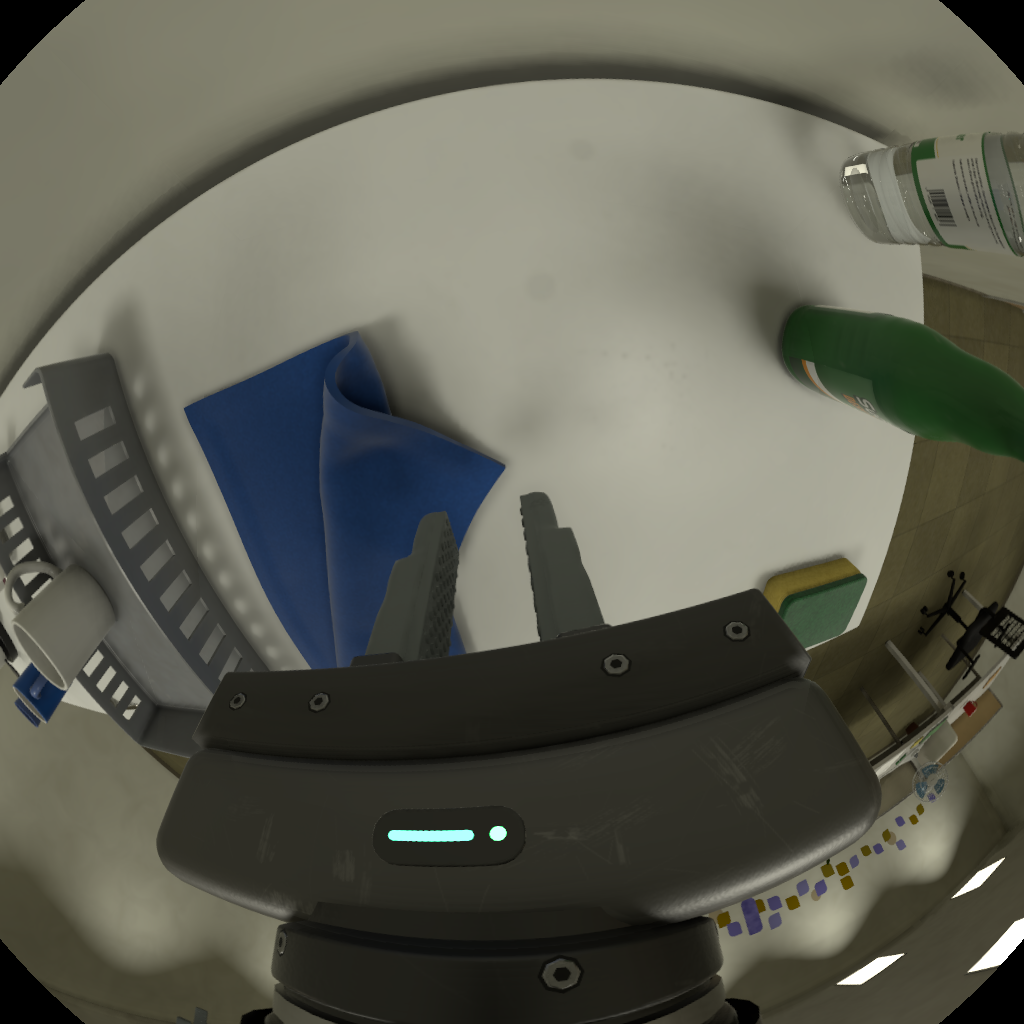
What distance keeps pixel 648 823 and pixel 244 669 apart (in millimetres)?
315

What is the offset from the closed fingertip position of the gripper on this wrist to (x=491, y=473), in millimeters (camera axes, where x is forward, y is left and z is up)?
(51, 1, 25)

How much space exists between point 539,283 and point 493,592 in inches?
6.97

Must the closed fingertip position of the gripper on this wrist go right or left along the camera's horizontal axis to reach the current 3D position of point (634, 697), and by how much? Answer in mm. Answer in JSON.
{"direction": "right", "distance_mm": 26}

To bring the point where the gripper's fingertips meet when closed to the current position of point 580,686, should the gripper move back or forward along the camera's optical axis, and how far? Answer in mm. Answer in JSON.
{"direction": "back", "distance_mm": 98}

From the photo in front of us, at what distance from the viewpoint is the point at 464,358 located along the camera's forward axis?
181mm

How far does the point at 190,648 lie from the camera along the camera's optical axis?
7.62 inches

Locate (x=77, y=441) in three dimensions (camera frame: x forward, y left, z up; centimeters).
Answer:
(12.5, 24.0, 3.9)

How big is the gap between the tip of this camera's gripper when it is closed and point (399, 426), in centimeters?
6.1

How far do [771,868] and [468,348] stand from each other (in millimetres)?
199

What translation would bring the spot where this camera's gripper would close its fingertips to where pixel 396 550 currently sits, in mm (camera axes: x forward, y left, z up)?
(50, 51, -15)

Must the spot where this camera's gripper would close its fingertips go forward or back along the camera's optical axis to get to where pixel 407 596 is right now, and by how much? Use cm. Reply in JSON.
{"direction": "back", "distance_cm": 4.9}

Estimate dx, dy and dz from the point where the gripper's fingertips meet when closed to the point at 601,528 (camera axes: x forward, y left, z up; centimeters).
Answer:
(7.6, -6.1, -0.5)

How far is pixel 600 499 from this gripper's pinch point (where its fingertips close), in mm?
90

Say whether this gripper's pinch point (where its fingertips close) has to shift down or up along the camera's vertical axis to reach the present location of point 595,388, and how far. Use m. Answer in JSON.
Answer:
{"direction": "up", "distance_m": 0.066}

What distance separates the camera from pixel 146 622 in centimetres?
24.8

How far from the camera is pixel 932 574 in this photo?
155.7cm

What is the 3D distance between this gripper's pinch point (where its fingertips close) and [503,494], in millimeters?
65

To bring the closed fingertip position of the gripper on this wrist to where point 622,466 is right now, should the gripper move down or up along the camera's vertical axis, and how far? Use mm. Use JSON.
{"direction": "up", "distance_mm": 30}

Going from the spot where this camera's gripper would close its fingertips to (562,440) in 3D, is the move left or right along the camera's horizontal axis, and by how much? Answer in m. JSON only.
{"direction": "right", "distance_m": 0.035}
